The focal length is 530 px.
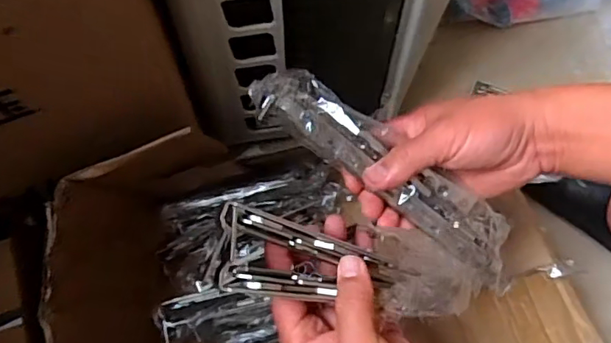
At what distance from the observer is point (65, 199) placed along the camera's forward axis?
0.496 meters

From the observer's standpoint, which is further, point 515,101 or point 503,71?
point 503,71

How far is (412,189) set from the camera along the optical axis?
16.10 inches

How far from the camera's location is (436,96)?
2.632 ft

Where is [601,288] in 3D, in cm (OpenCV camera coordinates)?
(37.4, 14.9, 67.5)

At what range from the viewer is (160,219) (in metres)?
0.668

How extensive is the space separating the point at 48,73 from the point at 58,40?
0.038m

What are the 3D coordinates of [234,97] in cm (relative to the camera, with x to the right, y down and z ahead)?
(-8.5, -8.8, 63.5)

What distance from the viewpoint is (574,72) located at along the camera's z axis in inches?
31.73

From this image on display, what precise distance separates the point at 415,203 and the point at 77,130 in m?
0.334

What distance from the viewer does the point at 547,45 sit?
2.701 feet

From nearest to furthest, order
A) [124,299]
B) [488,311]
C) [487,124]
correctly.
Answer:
[487,124], [488,311], [124,299]

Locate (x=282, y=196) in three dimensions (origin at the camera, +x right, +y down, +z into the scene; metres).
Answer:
(-0.029, 0.032, 0.673)

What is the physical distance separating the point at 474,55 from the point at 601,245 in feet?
1.086

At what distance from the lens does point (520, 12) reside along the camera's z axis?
2.671ft

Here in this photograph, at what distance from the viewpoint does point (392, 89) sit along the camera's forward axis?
27.39 inches

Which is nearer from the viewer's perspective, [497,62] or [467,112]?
[467,112]

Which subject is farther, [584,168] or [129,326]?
[129,326]

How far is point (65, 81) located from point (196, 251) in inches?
11.87

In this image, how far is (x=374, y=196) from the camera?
406 millimetres

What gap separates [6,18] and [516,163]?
0.378 m

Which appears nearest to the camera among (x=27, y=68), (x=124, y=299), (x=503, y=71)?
(x=27, y=68)

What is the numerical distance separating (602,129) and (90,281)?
1.588 feet
